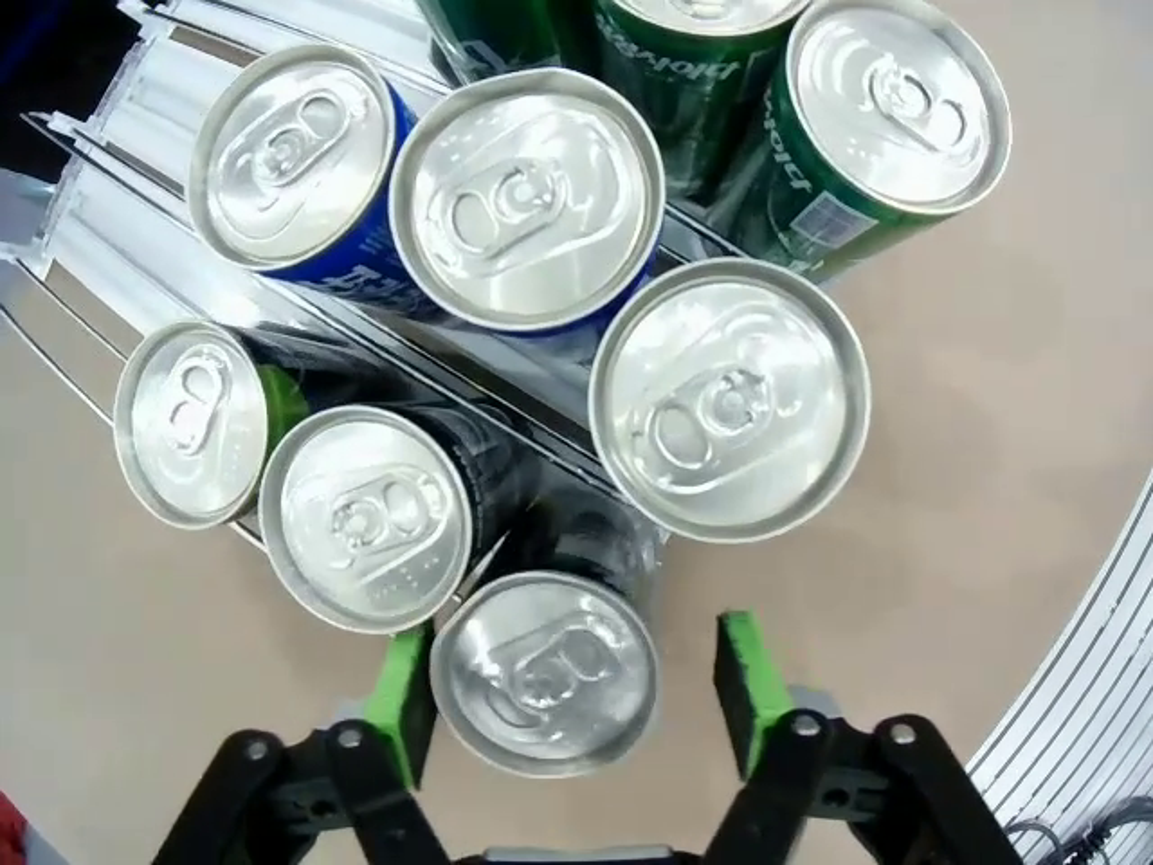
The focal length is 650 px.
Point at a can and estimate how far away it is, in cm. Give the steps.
Pixel: (730, 379)
Opposite edges: (729, 258), (729, 541)
Apparent span = 541 - 258 = 283 px
Physical span ≈ 5.2 cm
Distance = focal length * physical span / apparent span = 650 * 5.2 / 283 = 11.9 cm
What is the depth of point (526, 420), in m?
0.254
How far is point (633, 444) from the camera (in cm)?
11.4
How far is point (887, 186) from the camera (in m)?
0.109
